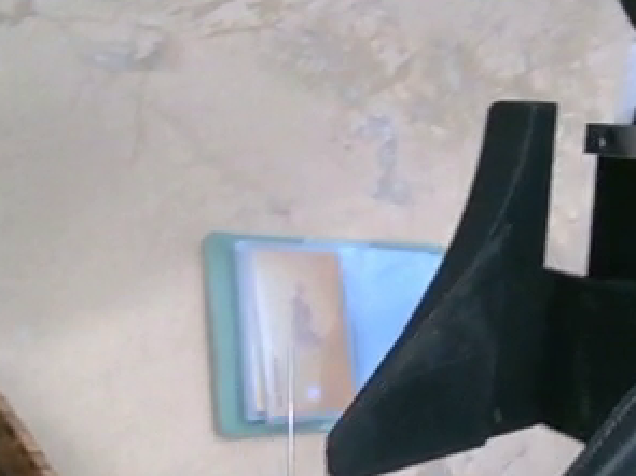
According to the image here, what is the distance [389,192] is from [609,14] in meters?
0.264

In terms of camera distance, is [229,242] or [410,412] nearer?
[410,412]

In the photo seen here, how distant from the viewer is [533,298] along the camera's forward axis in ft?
0.900

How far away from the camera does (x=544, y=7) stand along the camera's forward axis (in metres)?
0.668

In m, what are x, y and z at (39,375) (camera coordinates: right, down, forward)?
(-0.128, 0.064, 0.426)

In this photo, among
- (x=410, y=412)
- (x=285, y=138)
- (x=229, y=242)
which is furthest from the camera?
(x=285, y=138)

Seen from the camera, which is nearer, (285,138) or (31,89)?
(31,89)

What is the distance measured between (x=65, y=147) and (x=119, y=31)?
2.88 inches

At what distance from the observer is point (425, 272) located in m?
0.542

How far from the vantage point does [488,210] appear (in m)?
0.271

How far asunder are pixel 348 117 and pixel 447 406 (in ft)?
1.042

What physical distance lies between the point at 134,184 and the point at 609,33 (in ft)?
1.295

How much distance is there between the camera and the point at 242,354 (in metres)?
0.475

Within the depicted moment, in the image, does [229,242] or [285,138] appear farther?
[285,138]

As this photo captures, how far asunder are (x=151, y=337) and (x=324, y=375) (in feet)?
0.310

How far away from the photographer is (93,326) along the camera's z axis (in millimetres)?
445

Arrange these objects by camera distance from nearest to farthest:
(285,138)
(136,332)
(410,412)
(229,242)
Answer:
(410,412) < (136,332) < (229,242) < (285,138)

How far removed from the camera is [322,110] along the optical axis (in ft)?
1.796

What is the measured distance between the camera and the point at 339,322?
1.658 ft

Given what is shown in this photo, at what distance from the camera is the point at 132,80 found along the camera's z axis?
49.2 cm

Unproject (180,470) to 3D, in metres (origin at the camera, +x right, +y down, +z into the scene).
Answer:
(-0.067, 0.114, 0.446)

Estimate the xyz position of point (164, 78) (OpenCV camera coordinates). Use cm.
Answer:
(-8.0, -8.2, 50.2)
